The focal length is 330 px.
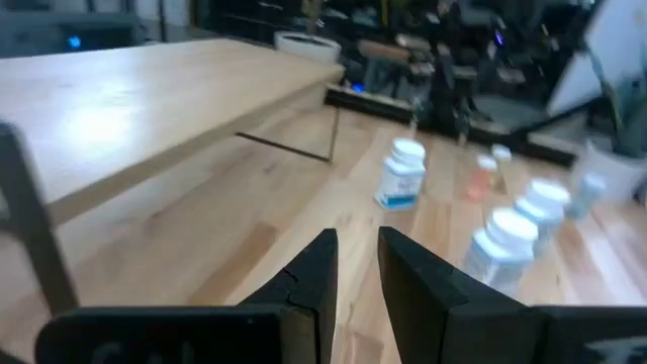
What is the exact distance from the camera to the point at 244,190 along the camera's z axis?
41.6 cm

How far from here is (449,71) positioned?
0.521m

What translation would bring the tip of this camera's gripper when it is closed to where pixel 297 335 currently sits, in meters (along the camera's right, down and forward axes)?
(-0.014, 0.000, -0.068)

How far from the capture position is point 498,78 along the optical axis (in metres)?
0.514

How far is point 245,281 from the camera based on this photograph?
29.4 cm

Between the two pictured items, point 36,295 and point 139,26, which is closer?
point 36,295

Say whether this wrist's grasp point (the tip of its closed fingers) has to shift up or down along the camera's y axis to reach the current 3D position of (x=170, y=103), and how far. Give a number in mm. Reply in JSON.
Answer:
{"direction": "up", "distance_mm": 77}

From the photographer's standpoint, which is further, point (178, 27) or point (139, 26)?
point (178, 27)

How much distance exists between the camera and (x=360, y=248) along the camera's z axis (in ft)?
1.171

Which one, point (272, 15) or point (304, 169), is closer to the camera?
point (304, 169)

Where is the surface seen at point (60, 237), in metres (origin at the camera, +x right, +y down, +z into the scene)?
(-0.248, 0.048, 0.301)

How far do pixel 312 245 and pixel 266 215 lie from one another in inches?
11.72

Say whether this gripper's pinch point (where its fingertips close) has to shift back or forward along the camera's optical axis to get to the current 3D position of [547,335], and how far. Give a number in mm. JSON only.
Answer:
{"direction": "back", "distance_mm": 74}

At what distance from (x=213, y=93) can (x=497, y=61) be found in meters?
0.447

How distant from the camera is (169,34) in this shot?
4.422m

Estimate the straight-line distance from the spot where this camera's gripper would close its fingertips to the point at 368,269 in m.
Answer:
0.233

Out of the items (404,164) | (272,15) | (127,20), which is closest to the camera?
(404,164)

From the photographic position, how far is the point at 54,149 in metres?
0.155

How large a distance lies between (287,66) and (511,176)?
0.452 metres

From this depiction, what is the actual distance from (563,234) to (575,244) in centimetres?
2.1

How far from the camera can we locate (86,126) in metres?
0.180

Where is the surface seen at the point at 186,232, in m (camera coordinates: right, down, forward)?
(-0.144, 0.047, 0.335)

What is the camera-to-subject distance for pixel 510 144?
0.695 meters

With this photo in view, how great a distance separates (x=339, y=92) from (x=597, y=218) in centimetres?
58.5

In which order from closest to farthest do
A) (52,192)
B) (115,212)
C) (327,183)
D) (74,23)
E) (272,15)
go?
(52,192)
(115,212)
(327,183)
(74,23)
(272,15)

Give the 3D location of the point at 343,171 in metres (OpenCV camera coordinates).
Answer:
(0.025, -0.022, 0.506)

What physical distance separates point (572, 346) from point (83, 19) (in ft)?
12.636
